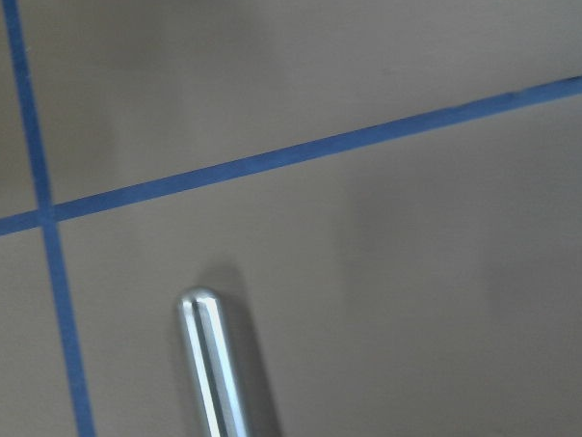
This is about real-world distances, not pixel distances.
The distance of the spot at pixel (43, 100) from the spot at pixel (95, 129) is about 0.038 m.
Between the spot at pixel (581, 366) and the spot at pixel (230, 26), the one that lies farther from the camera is the spot at pixel (230, 26).
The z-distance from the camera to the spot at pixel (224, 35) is 0.261 m.
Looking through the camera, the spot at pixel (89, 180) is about 0.256 m away.
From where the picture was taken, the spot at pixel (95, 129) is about 0.260 m away.
